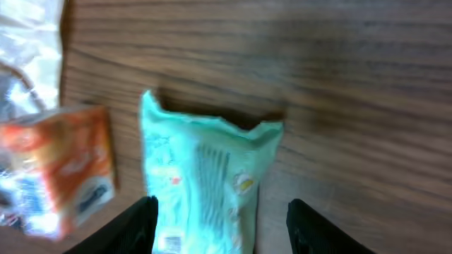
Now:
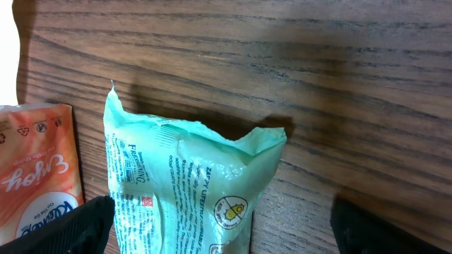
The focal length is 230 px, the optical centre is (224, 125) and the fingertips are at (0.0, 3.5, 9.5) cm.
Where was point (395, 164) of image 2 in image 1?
[362, 145]
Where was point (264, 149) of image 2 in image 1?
[267, 138]
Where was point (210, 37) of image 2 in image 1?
[223, 50]
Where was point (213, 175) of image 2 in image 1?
[230, 158]
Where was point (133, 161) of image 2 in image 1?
[166, 150]
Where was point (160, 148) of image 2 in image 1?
[188, 139]
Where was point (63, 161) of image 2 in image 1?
[101, 152]
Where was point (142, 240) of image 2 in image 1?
[171, 210]
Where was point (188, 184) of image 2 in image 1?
[211, 166]
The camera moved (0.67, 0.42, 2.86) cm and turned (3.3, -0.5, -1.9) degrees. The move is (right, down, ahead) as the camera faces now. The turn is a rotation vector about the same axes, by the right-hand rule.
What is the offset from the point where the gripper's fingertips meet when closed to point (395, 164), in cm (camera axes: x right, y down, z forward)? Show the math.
In image 1: (362, 145)
Lens distortion: small
Without the rotation = (362, 145) rotated by (-3.3, 0.5, 1.9) degrees = (365, 163)
Parallax in x = 365 - 395 = -30 px
Pixels from centre = 365 - 224 = 141 px
Depth = (focal length * move right - pixels from centre * move ahead) / parallax = (230 * 0.67 - 141 * 2.86) / (-30) = (154.1 - 403.26) / (-30) = -249.16 / (-30) = 8.3 cm
Right of the camera = (x - centre x) * depth / focal length = (395 - 224) * 8.3 / 230 = 6.2 cm
Down from the camera = (y - centre y) * depth / focal length = (164 - 125) * 8.3 / 230 = 1.4 cm
From the fingertips = (right, down, depth) - fingertips = (6.2, 1.4, 8.3) - (0.0, 3.5, 9.5) = (6.2, -2.1, -1.2) cm
Between the fingers? no
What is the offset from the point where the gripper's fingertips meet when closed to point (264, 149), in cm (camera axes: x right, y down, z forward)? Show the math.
In image 1: (267, 138)
Lens distortion: small
Without the rotation = (267, 138) rotated by (-3.3, 0.5, 1.9) degrees = (269, 153)
Parallax in x = 269 - 264 = 5 px, too small to triangulate
Depth by eye ~ 7.9 cm
Right of the camera = (x - centre x) * depth / focal length = (264 - 224) * 7.9 / 230 = 1.4 cm
Down from the camera = (y - centre y) * depth / focal length = (149 - 125) * 7.9 / 230 = 0.8 cm
From the fingertips = (right, down, depth) - fingertips = (1.4, 0.8, 7.9) - (0.0, 3.5, 9.5) = (1.4, -2.7, -1.6) cm
Between the fingers? no
